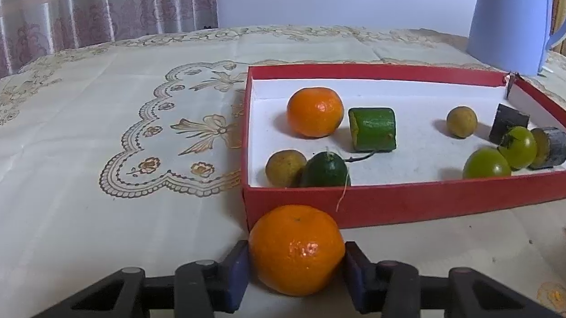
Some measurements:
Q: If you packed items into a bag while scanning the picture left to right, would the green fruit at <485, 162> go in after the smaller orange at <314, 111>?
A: yes
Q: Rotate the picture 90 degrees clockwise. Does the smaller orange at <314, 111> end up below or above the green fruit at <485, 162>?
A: above
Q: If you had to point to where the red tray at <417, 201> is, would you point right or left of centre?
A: right
